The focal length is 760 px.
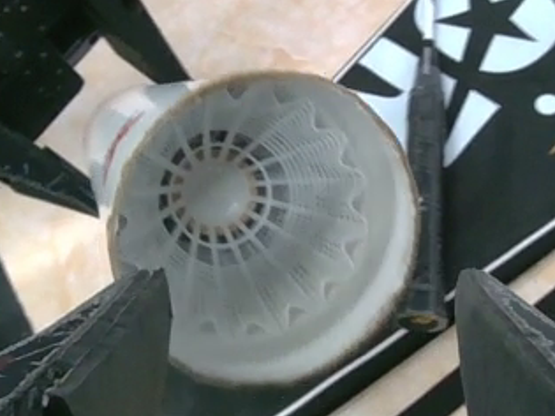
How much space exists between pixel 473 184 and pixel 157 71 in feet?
0.793

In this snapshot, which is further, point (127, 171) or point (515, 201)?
point (515, 201)

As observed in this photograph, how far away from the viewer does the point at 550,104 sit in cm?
49.8

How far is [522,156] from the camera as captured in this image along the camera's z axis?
1.591 feet

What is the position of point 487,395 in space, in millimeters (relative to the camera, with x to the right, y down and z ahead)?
(32, 28, 115)

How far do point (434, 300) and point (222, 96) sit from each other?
297mm

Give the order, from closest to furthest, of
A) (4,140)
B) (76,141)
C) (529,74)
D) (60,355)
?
(60,355)
(4,140)
(529,74)
(76,141)

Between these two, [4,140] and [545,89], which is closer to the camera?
[4,140]

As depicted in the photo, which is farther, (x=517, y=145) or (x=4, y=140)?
(x=517, y=145)

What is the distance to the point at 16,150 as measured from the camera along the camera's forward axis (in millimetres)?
299

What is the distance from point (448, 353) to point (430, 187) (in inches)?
3.91

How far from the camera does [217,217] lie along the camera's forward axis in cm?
17.8

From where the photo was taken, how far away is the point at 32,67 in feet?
1.050

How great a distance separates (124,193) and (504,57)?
1.405 feet

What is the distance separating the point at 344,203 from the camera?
0.174 meters

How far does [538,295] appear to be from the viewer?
45.2 cm

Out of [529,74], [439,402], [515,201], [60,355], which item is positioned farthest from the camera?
[529,74]

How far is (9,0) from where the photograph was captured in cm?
28.7

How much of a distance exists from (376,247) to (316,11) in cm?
44.7

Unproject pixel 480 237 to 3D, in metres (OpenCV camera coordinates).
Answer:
(0.126, 0.018, 0.464)

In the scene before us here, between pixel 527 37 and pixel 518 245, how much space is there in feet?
0.534

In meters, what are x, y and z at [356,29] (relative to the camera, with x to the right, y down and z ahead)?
(0.061, -0.136, 0.572)

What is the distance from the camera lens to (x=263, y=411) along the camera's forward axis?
0.440 meters
